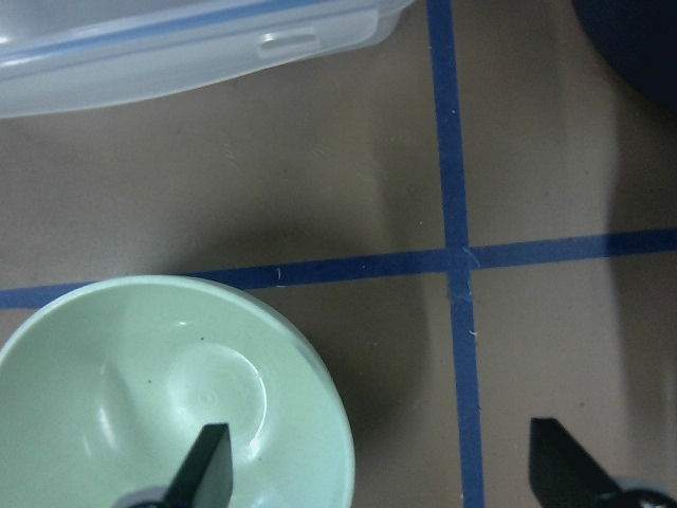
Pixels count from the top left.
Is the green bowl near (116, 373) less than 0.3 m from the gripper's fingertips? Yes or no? yes
